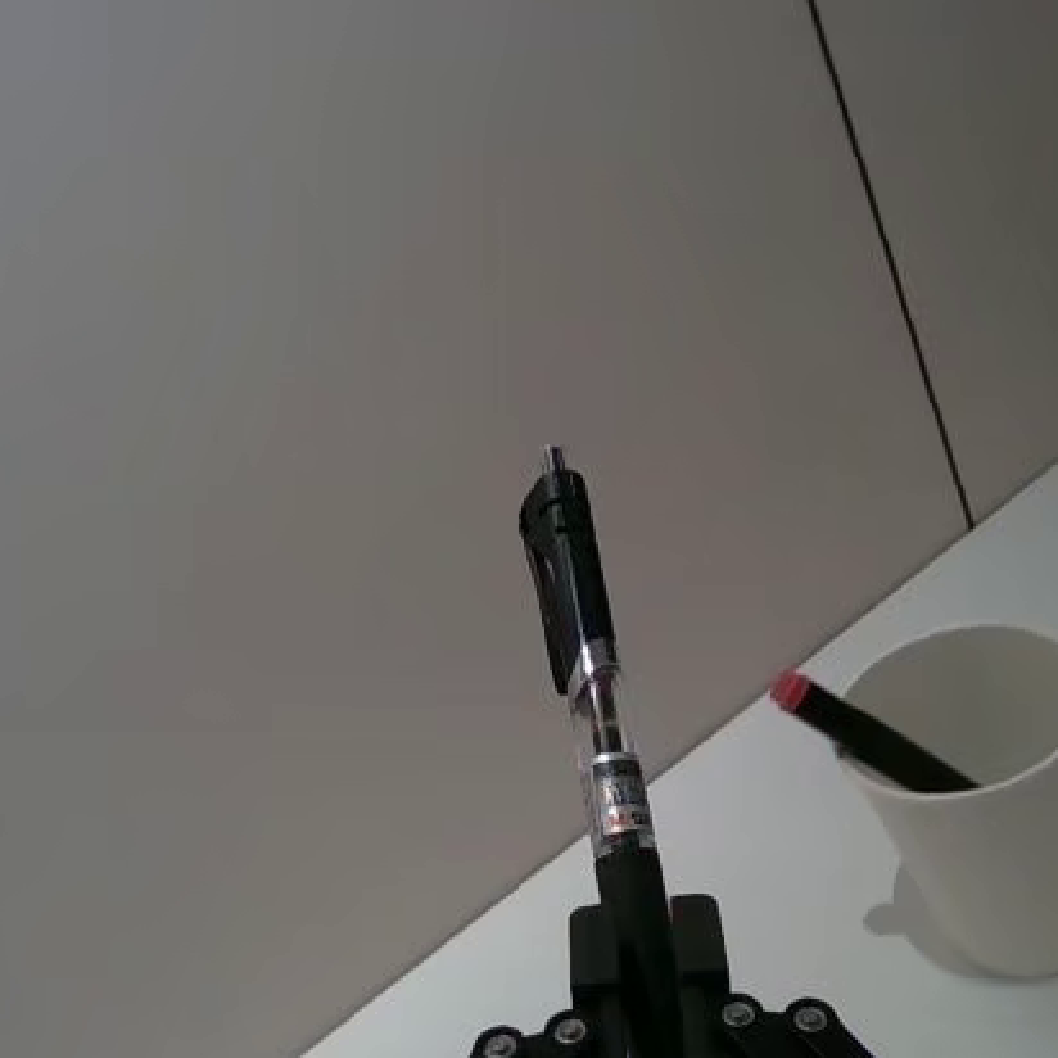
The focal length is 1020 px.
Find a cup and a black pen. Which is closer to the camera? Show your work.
Cup: at (1007, 853), depth ≈ 32.7 cm
Black pen: at (581, 661), depth ≈ 18.4 cm
Comparison: 18.4 < 32.7
Closer to the camera: black pen
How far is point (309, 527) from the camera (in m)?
0.449
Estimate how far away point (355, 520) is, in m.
0.457
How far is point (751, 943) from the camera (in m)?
0.442
